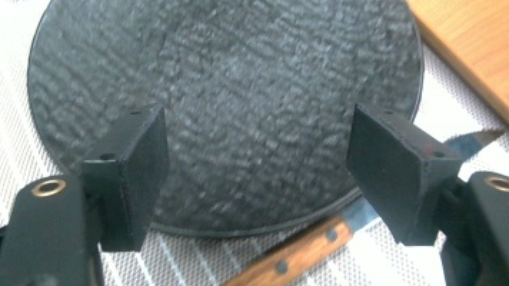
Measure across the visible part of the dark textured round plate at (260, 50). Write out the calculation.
Actual size ≈ 25.0 cm
Edges: (30, 105), (416, 105)
Apparent size = 416 − 30 = 386 px
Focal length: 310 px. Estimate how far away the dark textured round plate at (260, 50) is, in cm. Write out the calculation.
Depth = focal length × actual size ÷ apparent size = 310 × 25.0 ÷ 386 = 20.1 cm
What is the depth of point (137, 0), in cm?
24.2
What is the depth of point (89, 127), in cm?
19.3
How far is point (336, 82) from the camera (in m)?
0.21
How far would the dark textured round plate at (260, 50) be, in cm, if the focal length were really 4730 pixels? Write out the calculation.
Depth = focal length × actual size ÷ apparent size = 4730 × 25.0 ÷ 386 = 306.3 cm
